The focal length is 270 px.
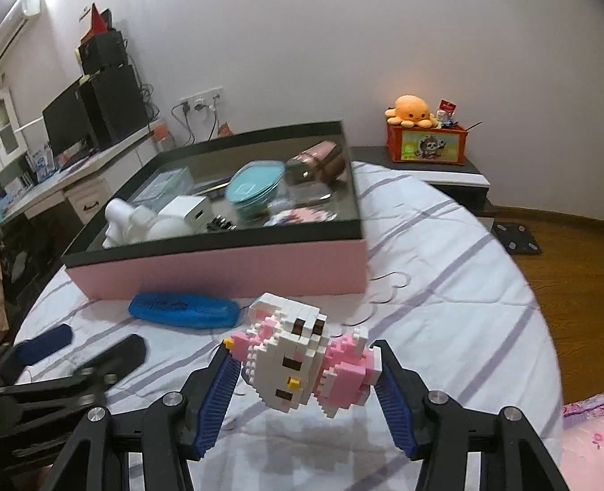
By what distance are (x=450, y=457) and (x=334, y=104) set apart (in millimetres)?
1307

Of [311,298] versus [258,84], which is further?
[258,84]

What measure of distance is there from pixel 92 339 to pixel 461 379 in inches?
11.30

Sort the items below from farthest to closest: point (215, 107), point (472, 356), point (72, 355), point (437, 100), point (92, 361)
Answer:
point (215, 107)
point (437, 100)
point (72, 355)
point (472, 356)
point (92, 361)

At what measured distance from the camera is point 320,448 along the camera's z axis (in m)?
0.109

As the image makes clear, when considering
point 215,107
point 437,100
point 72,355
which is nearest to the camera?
point 72,355

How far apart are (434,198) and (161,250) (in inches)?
10.10

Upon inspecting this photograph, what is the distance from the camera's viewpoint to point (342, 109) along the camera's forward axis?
1150mm

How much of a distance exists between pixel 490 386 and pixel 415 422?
0.097 m

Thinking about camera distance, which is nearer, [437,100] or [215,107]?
[437,100]

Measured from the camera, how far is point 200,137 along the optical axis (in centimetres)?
128.7

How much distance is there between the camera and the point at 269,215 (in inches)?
9.61

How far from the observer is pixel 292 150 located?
14.00 inches

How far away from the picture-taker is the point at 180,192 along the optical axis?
1.087 ft

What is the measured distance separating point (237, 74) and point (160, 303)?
1.239 m

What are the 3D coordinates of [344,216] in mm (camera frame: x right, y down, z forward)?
(39, -27, 250)

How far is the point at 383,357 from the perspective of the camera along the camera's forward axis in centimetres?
9.5

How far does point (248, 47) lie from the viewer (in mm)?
990

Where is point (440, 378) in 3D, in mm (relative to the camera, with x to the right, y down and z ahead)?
(78, 72, 127)

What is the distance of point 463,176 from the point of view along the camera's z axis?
3.088 ft

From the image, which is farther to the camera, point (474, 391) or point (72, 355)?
point (72, 355)

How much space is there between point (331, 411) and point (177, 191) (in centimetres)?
32.1

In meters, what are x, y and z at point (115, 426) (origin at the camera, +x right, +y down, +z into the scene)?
(-0.058, 0.053, 0.055)
